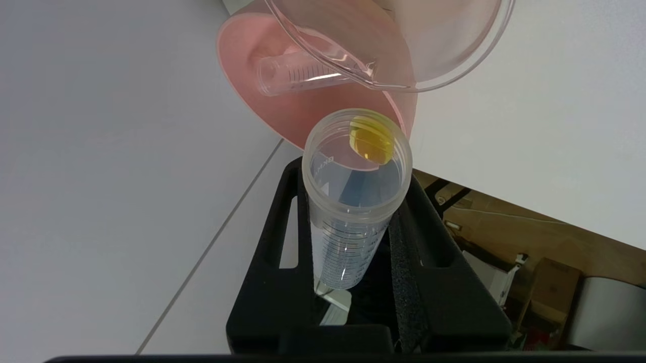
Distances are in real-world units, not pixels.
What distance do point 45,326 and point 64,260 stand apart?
62mm

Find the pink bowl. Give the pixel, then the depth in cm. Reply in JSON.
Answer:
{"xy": [303, 116], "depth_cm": 29.8}

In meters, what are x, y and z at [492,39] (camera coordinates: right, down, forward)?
(0.108, -0.087, 0.201)

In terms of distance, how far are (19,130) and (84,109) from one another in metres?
0.040

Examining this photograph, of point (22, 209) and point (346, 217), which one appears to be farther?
point (22, 209)

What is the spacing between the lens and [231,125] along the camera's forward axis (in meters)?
0.367

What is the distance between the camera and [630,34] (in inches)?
6.36

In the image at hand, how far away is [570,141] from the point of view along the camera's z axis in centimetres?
23.5

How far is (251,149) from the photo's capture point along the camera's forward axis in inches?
16.23

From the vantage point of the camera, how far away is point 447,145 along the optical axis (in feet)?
1.028

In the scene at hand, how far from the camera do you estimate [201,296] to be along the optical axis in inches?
17.02

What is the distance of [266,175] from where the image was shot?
0.460 m

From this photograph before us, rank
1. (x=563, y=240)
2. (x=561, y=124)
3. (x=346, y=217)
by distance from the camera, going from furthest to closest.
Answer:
(x=563, y=240) → (x=561, y=124) → (x=346, y=217)

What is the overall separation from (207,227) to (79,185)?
6.32 inches

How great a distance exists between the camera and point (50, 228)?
0.246 meters

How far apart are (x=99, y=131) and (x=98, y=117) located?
0.44 inches

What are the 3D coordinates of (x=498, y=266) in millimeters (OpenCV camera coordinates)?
(1086, 530, 1961)

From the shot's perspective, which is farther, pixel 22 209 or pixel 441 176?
pixel 441 176

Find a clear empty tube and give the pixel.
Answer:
(298, 75)
